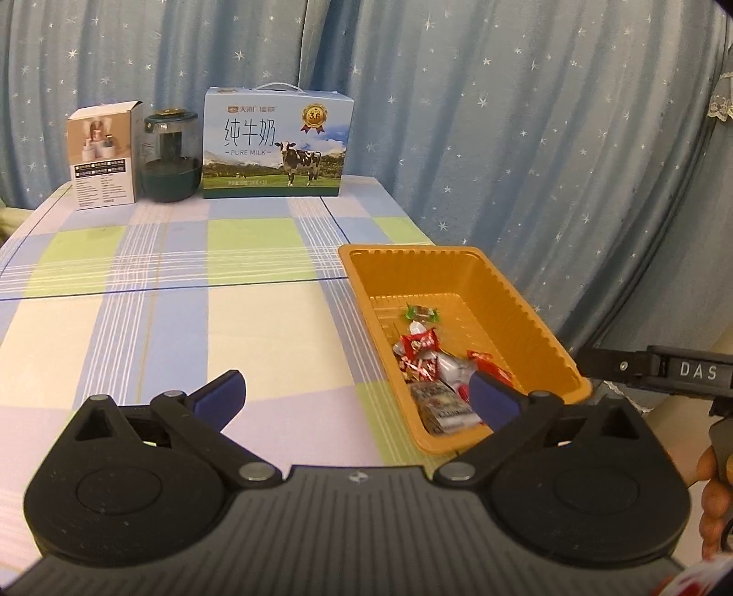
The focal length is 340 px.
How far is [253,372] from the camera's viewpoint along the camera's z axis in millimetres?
325

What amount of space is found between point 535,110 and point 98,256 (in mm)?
1050

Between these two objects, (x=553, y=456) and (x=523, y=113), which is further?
(x=523, y=113)

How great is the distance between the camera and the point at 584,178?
0.840m

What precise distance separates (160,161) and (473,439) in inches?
24.71

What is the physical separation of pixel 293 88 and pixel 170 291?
451mm

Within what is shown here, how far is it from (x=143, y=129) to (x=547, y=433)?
0.665 metres

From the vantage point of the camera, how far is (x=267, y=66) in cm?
61.4

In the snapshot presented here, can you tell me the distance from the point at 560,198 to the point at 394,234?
2.245ft

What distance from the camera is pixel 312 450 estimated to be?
0.890 feet

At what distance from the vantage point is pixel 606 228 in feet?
2.819

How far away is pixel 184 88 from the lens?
683 mm

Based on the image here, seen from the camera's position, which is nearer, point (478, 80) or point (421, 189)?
point (478, 80)

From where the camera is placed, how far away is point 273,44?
1.916 feet

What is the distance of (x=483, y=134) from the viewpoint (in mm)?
787

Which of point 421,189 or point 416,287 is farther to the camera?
point 421,189

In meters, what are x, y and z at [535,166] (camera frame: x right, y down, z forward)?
(0.532, -0.368, 0.878)

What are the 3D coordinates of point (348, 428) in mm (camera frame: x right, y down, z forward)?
(-8, 127, 296)

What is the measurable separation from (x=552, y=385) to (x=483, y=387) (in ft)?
0.916

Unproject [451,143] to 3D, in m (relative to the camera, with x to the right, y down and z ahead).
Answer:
(0.242, -0.379, 0.810)

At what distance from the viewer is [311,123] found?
0.572 metres

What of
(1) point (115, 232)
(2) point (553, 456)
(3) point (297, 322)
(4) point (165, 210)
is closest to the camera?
(2) point (553, 456)

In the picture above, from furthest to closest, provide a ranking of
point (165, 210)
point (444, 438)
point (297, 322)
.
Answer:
point (165, 210) → point (297, 322) → point (444, 438)
